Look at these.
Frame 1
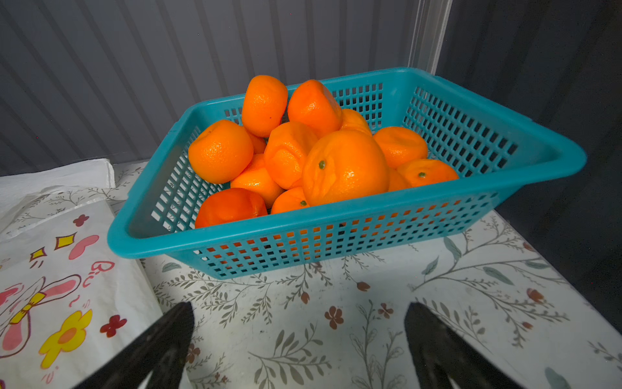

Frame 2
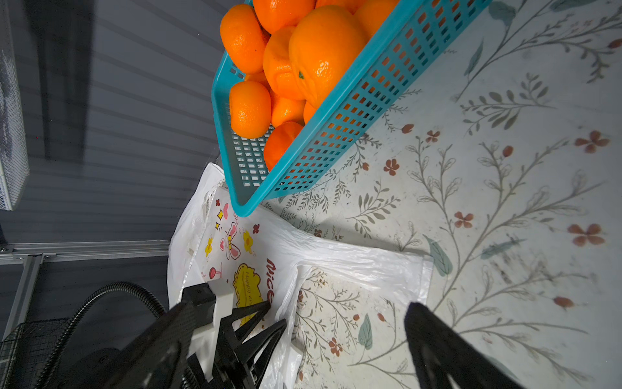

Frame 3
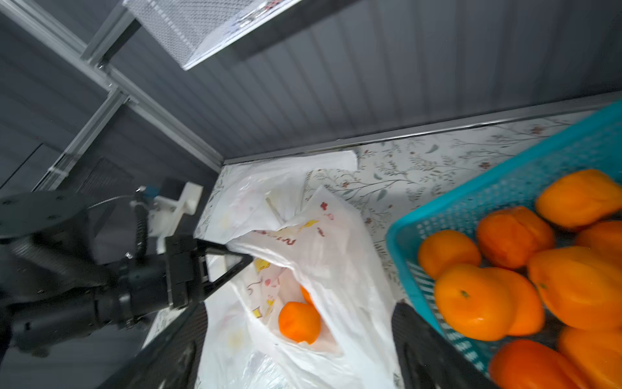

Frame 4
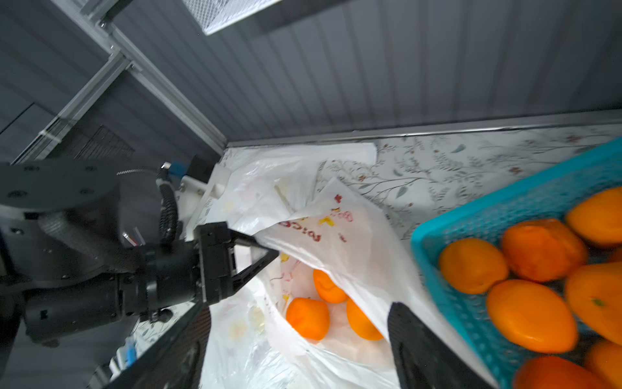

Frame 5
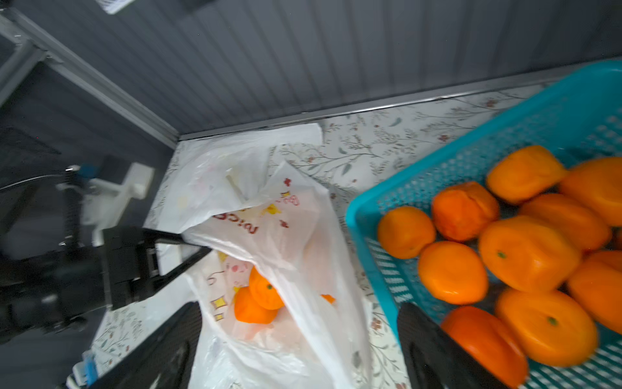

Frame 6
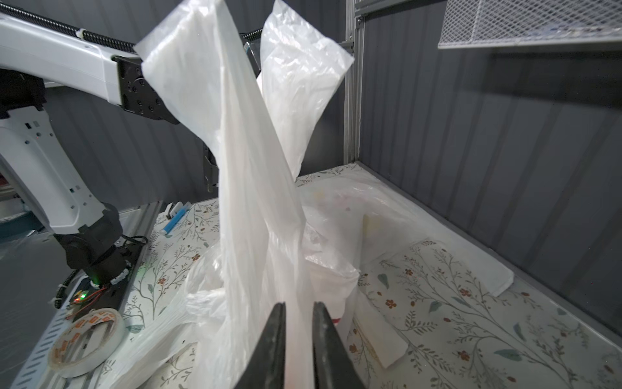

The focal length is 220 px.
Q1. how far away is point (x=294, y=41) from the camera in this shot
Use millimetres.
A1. Roughly 125mm

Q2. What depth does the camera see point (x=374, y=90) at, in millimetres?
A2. Roughly 734mm

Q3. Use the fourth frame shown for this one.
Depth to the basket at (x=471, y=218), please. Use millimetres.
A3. Roughly 288mm

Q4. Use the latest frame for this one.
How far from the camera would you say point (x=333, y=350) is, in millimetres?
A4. Roughly 67mm

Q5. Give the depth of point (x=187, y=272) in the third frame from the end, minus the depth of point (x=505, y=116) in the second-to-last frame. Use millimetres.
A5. -64mm

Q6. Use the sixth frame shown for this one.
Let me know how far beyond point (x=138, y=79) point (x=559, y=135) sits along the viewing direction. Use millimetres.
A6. Roughly 84mm

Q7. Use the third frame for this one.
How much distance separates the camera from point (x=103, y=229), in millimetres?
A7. Roughly 623mm

